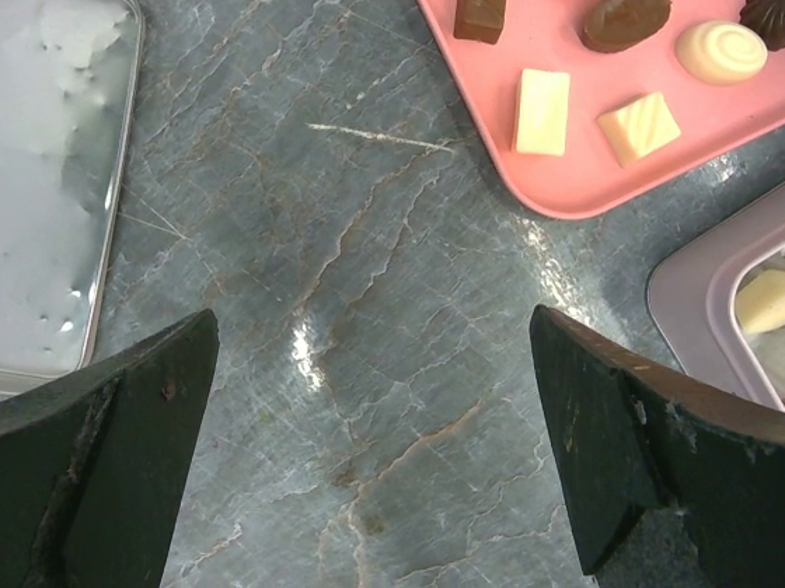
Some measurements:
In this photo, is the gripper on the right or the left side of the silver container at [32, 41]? Right
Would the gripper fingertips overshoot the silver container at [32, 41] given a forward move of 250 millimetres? Yes
